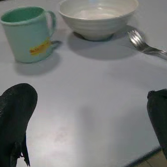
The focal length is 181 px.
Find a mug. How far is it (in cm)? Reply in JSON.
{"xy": [28, 35], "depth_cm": 28.9}
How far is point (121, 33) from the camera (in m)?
0.384
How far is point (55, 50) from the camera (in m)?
0.355
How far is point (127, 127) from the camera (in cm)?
21.3
